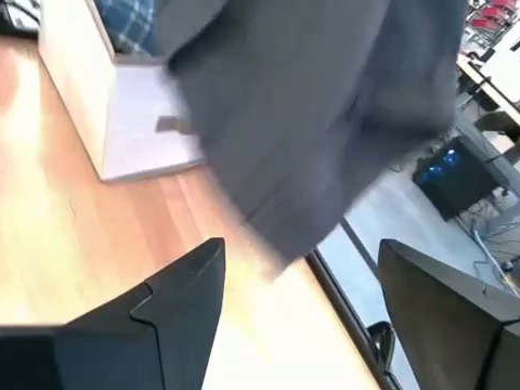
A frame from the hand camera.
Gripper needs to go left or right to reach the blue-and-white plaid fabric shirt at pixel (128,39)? left
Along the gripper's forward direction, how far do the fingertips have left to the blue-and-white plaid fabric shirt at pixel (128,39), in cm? 33.7 cm
